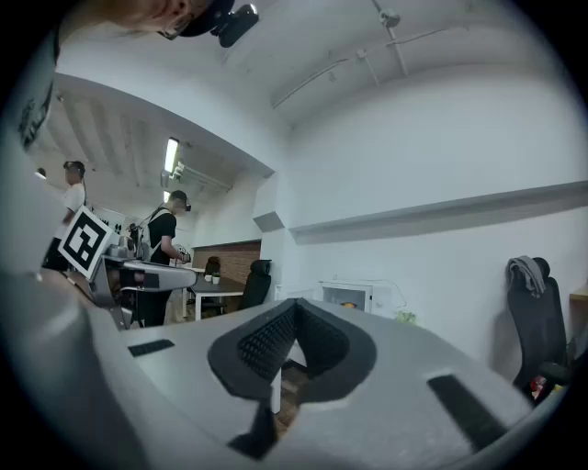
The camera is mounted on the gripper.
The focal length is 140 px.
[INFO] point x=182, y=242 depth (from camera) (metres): 5.10
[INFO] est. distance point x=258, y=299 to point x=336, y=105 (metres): 2.41
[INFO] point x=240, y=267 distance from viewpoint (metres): 2.24
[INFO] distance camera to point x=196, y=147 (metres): 2.17
